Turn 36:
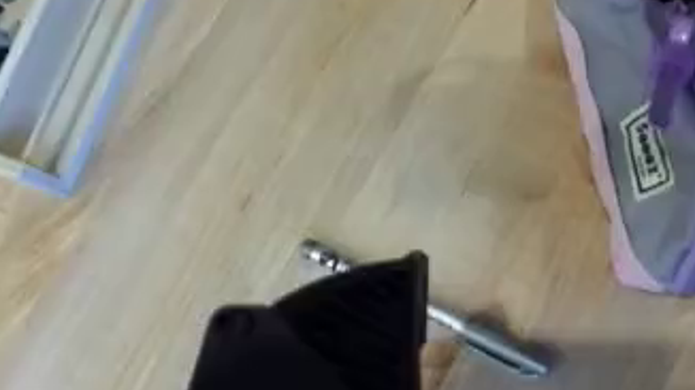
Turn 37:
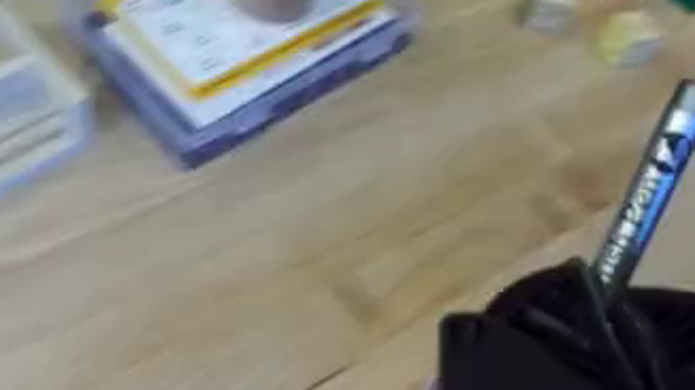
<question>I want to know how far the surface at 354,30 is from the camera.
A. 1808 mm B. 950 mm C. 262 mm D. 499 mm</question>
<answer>D</answer>
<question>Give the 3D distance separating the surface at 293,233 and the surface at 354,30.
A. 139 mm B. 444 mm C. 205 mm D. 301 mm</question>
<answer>A</answer>
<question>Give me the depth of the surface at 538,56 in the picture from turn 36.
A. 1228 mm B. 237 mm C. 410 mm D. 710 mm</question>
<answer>C</answer>
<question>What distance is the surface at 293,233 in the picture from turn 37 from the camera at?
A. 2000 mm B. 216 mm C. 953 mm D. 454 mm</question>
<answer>D</answer>
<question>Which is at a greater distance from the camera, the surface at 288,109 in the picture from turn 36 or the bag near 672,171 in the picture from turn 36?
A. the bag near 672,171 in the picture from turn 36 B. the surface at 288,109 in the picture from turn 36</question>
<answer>B</answer>
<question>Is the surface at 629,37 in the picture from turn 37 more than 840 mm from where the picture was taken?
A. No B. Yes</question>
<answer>A</answer>
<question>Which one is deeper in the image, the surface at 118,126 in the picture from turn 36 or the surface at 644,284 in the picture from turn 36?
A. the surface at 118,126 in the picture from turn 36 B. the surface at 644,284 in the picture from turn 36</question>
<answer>A</answer>
